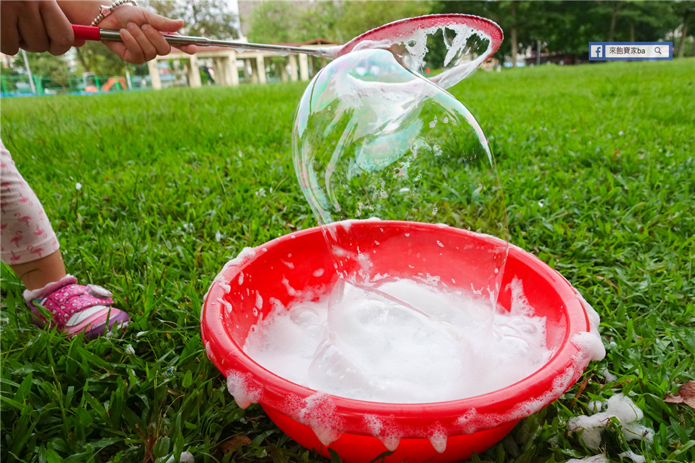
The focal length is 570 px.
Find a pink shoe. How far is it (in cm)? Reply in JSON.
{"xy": [77, 308], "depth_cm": 70.1}
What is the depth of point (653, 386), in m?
0.608
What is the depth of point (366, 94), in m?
0.622
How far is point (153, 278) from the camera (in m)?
0.781
